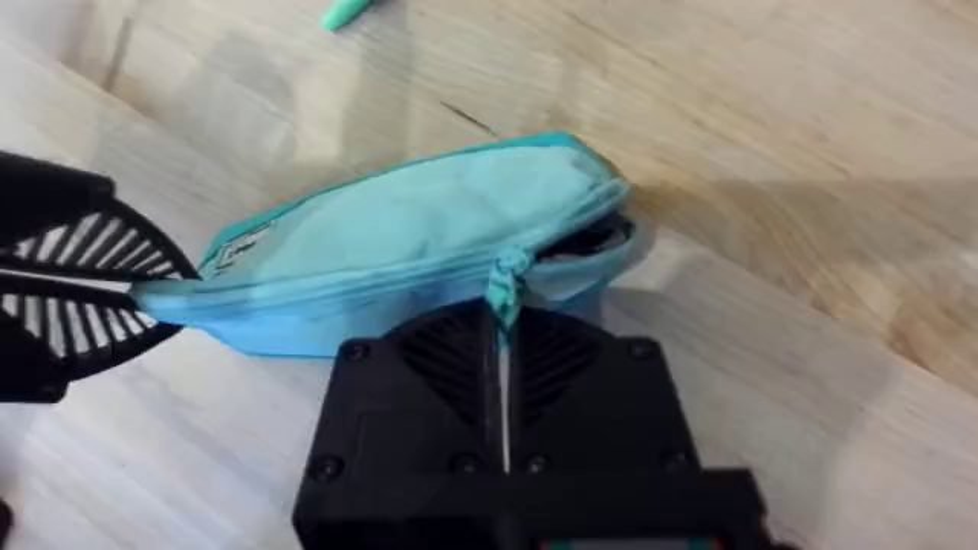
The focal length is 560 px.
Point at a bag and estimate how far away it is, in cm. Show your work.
Pixel: (491, 222)
Opposite edges: (143, 310), (615, 210)
Size in pixels = √((615 − 143)² + (310 − 210)²) = 482 px
Actual size ≈ 19.3 cm
Distance = focal length × actual size ÷ size in pixels = 560 × 19.3 ÷ 482 = 22.4 cm
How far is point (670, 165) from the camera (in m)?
0.260
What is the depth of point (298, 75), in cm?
30.5
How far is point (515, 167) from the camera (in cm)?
22.5
